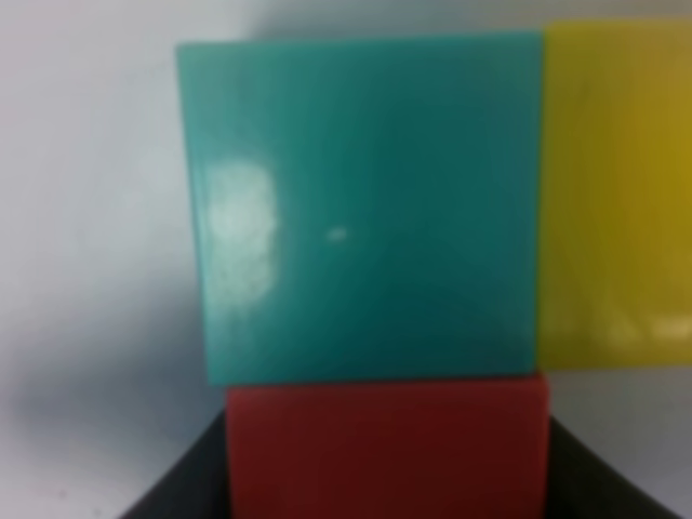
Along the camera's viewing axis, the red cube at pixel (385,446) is 0.094 m out.
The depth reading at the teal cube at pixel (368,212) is 0.086 m.
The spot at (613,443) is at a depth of 0.100 m.
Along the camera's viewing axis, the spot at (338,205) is 0.086 m out.
